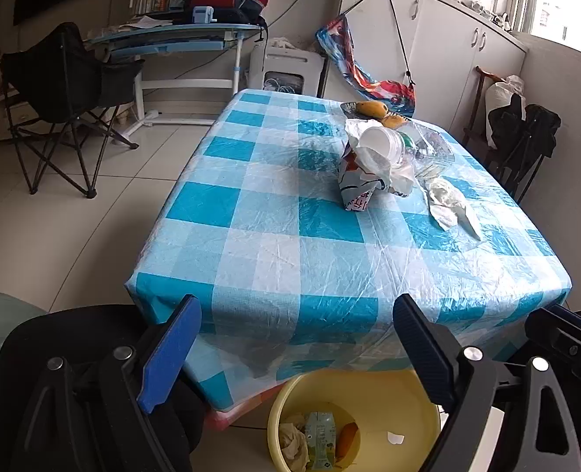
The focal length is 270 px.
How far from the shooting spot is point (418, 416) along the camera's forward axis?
286 millimetres

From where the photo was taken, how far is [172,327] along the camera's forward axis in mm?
89

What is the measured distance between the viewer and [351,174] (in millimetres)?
242

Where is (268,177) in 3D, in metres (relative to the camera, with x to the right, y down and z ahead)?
(-0.023, -0.060, 0.272)

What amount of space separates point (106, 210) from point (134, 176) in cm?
22.7

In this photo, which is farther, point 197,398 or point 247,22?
point 247,22

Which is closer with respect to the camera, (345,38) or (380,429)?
(380,429)

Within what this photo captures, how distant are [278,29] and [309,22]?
0.581 feet

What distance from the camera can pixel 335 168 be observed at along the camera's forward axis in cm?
30.8

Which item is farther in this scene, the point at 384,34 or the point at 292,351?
the point at 384,34

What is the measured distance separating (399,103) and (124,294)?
4.611ft

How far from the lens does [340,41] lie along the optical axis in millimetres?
989

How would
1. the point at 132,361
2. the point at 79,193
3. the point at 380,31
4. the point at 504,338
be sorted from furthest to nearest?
the point at 380,31 → the point at 79,193 → the point at 504,338 → the point at 132,361

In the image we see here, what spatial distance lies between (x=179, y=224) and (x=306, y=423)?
1.393 ft

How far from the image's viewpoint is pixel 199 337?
0.617ft

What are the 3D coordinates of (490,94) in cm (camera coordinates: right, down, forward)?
(109.1, -76.2, 101.1)

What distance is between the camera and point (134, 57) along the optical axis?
1.007 m

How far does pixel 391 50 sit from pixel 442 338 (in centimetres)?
140.8

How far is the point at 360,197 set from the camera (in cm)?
24.1

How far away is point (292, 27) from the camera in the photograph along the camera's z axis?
3.736ft

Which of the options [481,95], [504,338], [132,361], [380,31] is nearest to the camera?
[132,361]

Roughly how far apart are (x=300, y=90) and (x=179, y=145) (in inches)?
25.95

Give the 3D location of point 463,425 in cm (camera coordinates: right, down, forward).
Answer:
(3.9, 4.4, 4.1)
